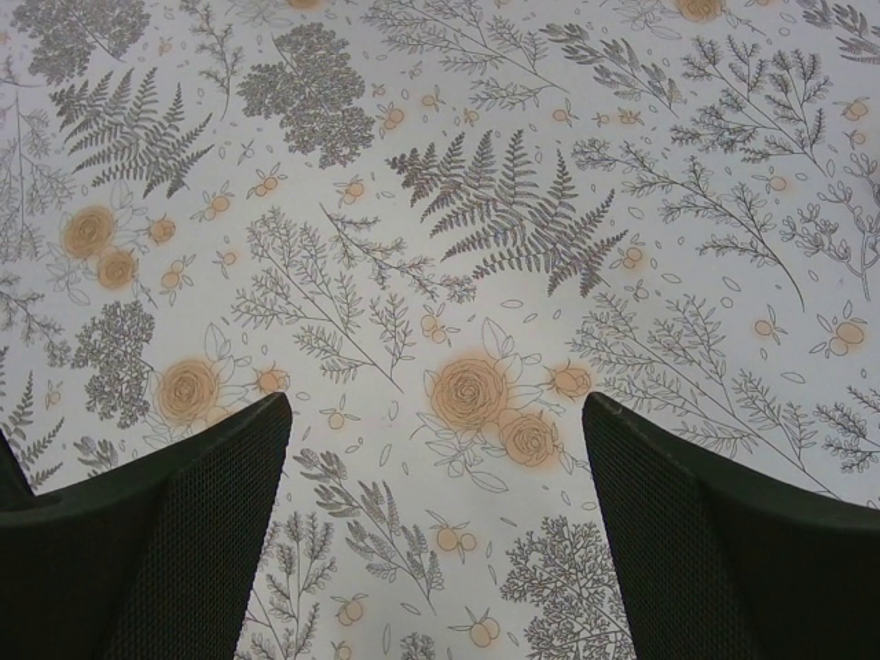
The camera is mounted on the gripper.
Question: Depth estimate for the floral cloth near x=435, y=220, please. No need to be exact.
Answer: 13 in

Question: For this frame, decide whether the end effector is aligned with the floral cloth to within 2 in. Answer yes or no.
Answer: No

